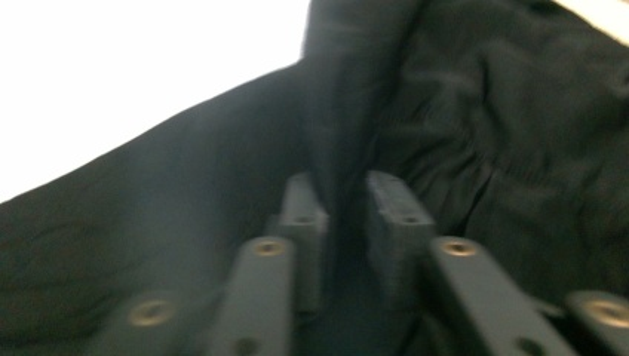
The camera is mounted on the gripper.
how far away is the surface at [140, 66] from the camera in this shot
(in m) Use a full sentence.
From where the picture was taken, the surface at [140, 66] is about 0.171 meters away.

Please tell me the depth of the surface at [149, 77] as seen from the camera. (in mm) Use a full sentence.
The camera sees the surface at [149, 77] at a depth of 167 millimeters.

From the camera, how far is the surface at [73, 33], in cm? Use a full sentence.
The surface at [73, 33] appears at a camera distance of 17.6 centimeters.

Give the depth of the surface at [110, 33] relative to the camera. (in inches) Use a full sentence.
From where the picture was taken, the surface at [110, 33] is about 7.0 inches away.

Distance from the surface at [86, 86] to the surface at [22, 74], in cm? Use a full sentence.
The surface at [22, 74] and the surface at [86, 86] sit about 3.1 centimeters from each other.

